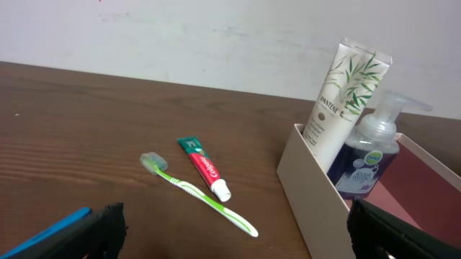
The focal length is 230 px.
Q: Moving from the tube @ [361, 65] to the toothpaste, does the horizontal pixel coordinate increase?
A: no
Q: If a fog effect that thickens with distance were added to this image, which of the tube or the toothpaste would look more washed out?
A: the toothpaste
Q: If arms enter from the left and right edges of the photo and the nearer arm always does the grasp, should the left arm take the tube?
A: no
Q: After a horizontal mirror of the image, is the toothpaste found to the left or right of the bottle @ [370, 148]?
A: right
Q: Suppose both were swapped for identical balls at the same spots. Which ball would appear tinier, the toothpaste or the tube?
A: the toothpaste
